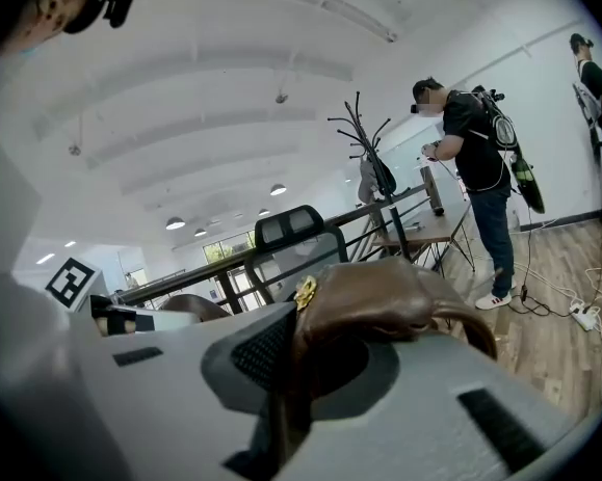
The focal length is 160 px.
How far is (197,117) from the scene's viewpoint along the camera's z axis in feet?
7.25

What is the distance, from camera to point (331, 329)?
0.245ft

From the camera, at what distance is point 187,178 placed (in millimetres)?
3506

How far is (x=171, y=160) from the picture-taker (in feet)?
9.29

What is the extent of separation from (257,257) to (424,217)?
1429 mm

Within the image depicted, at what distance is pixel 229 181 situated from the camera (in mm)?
4212

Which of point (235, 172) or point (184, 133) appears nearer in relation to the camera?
point (184, 133)

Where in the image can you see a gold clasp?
[305,292]

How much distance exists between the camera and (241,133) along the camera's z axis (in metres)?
3.05

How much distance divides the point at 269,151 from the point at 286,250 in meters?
4.11

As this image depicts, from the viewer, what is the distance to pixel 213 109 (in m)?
2.19

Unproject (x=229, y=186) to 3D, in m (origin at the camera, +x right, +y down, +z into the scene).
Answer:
(-2.203, -1.626, 4.353)

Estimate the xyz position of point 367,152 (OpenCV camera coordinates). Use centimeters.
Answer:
(41.4, -54.1, 83.2)

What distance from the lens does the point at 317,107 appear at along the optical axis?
2.90 metres

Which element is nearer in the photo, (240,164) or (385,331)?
(385,331)

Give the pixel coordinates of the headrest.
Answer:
[295,230]

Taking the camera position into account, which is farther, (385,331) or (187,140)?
(187,140)

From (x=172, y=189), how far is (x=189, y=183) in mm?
560

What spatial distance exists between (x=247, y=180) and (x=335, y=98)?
3299mm
